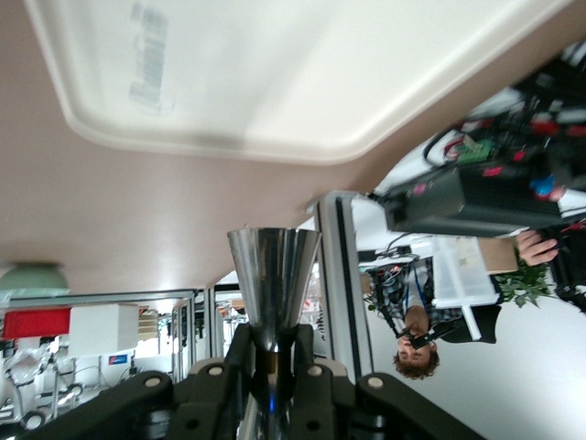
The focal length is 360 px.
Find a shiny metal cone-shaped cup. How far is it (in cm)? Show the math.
Position in the image: (273, 258)
Edges: (273, 228), (273, 352)
Span in the image = 352 − 228 = 124 px
Actual span ≈ 5.0 cm
Distance from the camera = focal length × actual span / span in the image = 360 × 5.0 / 124 = 14.5 cm
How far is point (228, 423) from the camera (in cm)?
10.7
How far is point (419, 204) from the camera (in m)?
0.443
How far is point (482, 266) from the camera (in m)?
0.674
